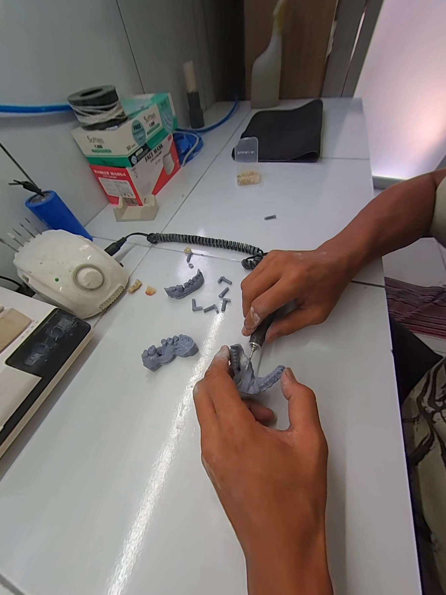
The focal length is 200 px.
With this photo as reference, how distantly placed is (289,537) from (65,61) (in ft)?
4.26

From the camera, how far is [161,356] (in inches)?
10.05

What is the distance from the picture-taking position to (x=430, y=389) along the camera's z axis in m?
0.30

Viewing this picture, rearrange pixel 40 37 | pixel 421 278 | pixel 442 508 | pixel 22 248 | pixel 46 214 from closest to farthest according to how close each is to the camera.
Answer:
1. pixel 442 508
2. pixel 22 248
3. pixel 46 214
4. pixel 40 37
5. pixel 421 278

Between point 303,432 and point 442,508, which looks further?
point 442,508

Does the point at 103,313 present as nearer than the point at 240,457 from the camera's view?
No

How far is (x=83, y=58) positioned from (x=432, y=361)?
1351 mm

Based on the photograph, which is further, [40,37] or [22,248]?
[40,37]

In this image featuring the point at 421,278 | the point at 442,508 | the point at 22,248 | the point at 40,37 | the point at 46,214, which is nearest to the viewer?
the point at 442,508

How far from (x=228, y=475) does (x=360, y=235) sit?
0.991 feet

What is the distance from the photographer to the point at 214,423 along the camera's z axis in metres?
0.17

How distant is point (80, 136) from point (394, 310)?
135.9cm

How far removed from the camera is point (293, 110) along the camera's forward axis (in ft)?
2.32

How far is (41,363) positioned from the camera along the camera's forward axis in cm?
22.6

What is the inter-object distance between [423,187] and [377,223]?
10.9cm

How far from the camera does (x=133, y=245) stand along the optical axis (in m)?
0.40

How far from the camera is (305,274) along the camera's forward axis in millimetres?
203

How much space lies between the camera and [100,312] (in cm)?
31.2

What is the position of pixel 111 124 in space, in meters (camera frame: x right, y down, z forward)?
(-0.195, -0.301, 0.349)

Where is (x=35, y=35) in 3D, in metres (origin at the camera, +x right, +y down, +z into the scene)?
(-0.627, -0.873, 0.669)

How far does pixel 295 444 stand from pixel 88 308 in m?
0.31

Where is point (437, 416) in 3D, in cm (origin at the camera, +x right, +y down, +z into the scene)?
(27.1, 15.0, 25.3)

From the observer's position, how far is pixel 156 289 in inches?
13.02
